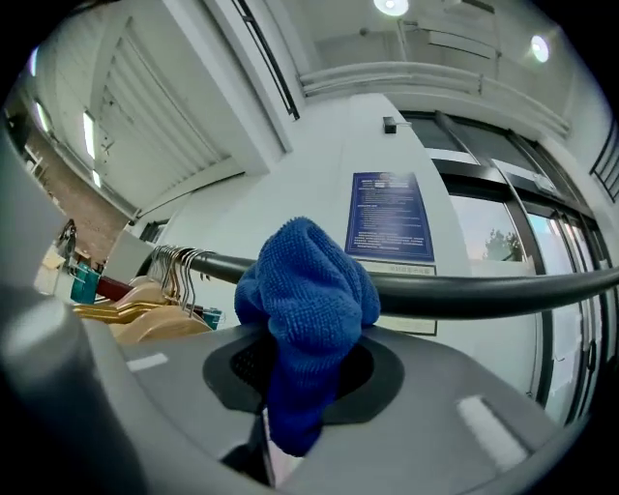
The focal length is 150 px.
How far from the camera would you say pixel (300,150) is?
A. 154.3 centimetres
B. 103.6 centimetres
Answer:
B
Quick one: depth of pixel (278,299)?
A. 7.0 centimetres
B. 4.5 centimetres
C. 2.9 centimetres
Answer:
A
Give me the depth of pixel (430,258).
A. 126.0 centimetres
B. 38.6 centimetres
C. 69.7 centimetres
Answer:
B
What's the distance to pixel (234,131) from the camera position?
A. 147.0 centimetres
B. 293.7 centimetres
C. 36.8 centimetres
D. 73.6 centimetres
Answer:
D
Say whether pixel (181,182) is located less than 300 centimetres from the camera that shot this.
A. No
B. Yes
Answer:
B
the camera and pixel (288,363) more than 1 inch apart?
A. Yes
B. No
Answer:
A
